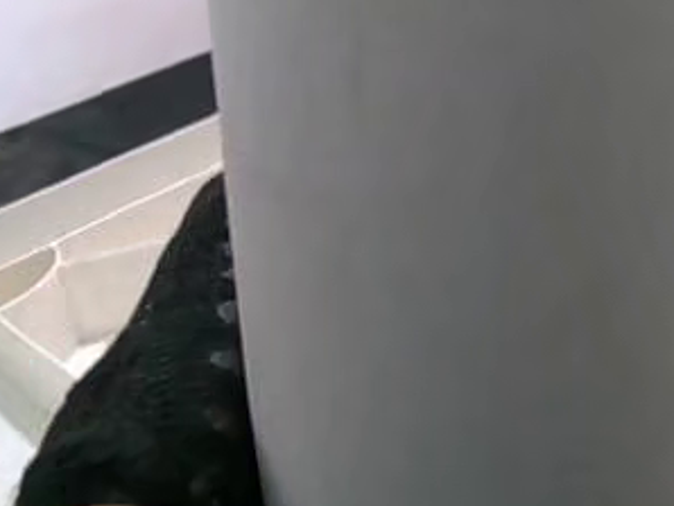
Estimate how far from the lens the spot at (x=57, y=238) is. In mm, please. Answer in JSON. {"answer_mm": 371}
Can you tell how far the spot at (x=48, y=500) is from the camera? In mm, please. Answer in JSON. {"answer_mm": 59}
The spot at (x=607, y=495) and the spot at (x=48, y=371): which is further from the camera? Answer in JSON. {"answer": "spot at (x=48, y=371)"}
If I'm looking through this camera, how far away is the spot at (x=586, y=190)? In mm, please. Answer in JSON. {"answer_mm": 49}
